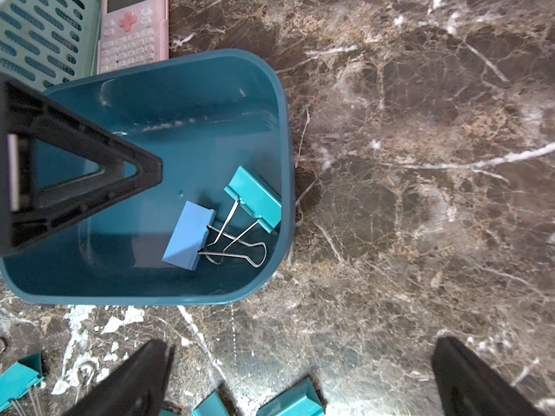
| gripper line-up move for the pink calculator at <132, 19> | 18.0 centimeters left and 11.6 centimeters up |
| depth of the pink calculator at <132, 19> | 29.6 centimeters |
